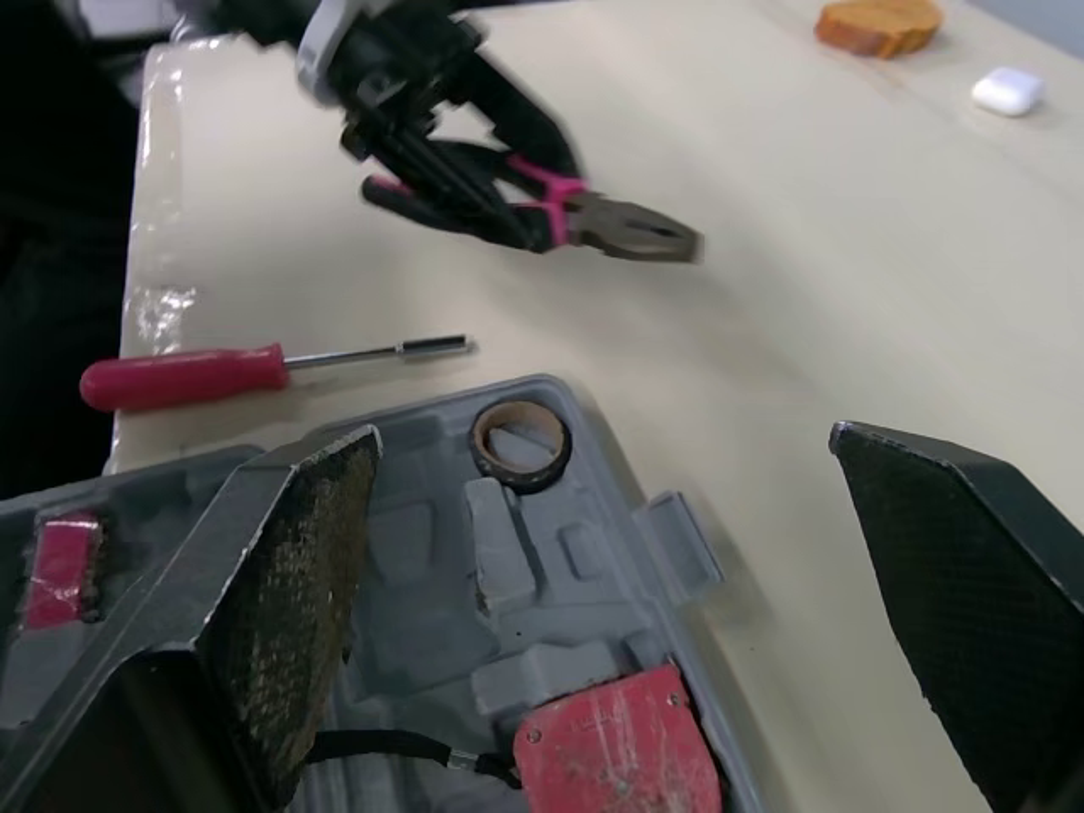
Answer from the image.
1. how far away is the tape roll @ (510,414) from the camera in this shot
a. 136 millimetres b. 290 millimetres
b. 290 millimetres
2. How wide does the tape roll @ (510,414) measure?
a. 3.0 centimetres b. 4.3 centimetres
b. 4.3 centimetres
